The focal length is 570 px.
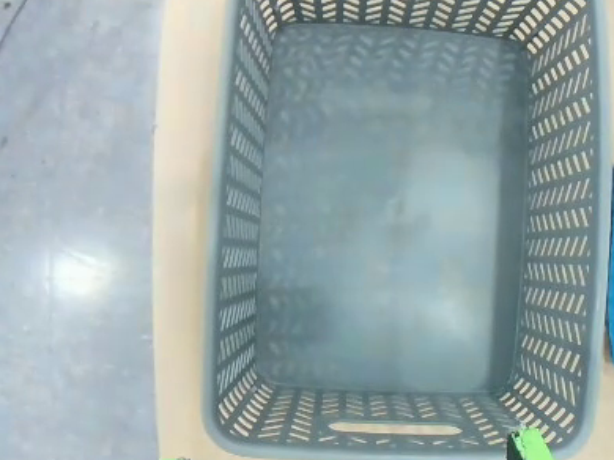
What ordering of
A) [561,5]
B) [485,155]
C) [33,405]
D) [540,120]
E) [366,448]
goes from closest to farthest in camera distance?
1. [366,448]
2. [561,5]
3. [540,120]
4. [485,155]
5. [33,405]

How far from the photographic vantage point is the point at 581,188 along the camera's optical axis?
31.2 cm

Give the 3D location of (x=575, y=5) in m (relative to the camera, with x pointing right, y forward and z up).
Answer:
(0.169, 0.321, 0.150)

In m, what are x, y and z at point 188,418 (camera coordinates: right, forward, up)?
(-0.096, 0.426, -0.146)

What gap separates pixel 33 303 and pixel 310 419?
1.218m

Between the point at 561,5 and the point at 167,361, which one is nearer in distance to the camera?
the point at 561,5

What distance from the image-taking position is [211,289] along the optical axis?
0.991 ft

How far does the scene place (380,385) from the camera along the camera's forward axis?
0.414m

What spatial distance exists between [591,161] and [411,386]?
214 millimetres

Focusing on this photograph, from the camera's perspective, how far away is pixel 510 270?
16.24 inches

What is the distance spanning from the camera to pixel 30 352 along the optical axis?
133.2cm

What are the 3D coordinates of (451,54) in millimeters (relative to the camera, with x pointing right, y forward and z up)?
(109, 421, 139)

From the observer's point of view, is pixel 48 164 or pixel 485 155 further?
pixel 48 164

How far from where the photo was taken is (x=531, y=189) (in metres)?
0.403

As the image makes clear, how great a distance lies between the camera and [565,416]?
30.1cm

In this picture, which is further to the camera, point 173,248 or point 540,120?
point 173,248

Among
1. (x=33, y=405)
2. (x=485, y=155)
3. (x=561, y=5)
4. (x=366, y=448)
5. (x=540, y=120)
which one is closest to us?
(x=366, y=448)

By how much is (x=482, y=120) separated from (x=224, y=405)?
0.917ft

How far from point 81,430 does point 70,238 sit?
0.484 meters

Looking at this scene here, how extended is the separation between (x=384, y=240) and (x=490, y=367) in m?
0.128

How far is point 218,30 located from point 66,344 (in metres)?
1.122

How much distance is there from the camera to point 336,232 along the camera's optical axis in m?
0.421

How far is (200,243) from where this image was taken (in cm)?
43.2
